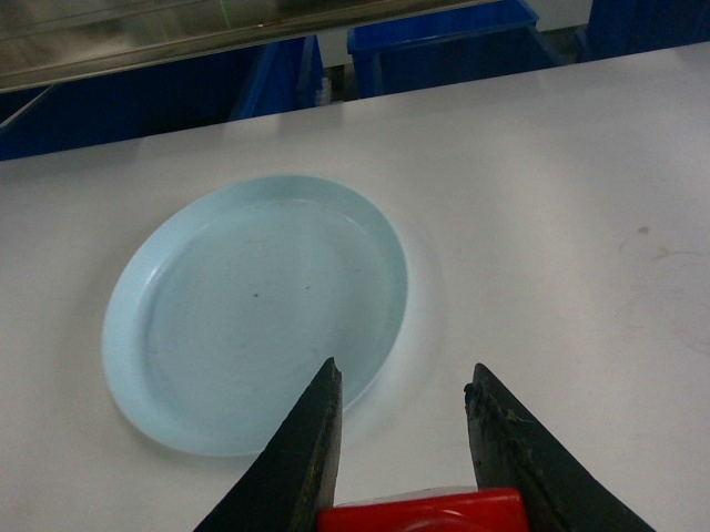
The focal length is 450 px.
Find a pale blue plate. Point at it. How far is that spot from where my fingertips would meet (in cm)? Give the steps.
Where the fingertips would meet: at (402, 374), depth ≈ 10.1 cm
Pale blue plate: at (256, 311), depth ≈ 27.6 cm
Ahead = object depth − fingertip depth = 27.6 − 10.1 = 17.5 cm
Right of the fingertips ≈ -7.5 cm
Down from the fingertips ≈ 0.1 cm
Distance = √(ahead² + right² + down²) = √(17.5² + (-7.5)² + 0.1²) = 19.0 cm
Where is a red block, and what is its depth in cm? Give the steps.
Position in the image: (427, 513)
Opposite edges: (325, 510), (524, 510)
Span in the image = 524 − 325 = 199 px
Actual span ≈ 3.0 cm
Depth = focal length × actual span ÷ span in the image = 450 × 3.0 ÷ 199 = 6.8 cm
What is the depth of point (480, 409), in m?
0.09
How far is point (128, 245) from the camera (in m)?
0.33
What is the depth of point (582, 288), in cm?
25.4
